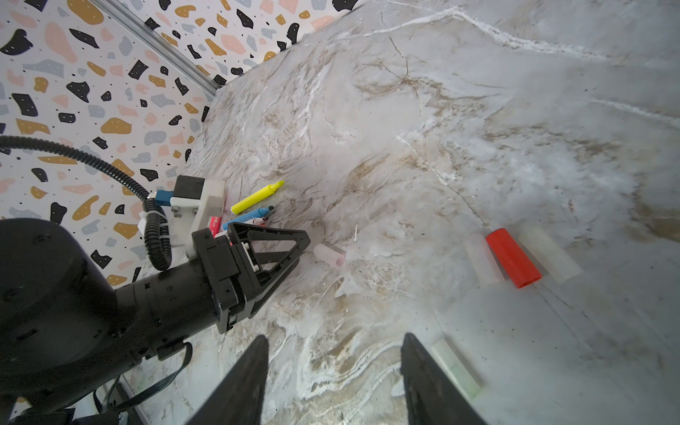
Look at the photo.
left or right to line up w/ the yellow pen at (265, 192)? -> Left.
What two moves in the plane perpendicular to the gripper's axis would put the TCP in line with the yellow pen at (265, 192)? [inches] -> Left by 4.5 inches / down by 2.2 inches.
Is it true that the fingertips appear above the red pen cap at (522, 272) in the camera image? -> No.
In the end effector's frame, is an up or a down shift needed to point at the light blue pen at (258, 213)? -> Down.
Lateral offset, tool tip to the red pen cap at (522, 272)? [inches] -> Right by 5.0 inches.
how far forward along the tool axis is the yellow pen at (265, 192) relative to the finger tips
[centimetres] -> Approx. 28.9 centimetres.
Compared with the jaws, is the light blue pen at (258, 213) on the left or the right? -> Left.
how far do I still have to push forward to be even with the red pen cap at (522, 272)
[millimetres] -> Approx. 66 millimetres.
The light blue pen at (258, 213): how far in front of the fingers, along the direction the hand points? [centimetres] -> Approx. 26.5 centimetres.
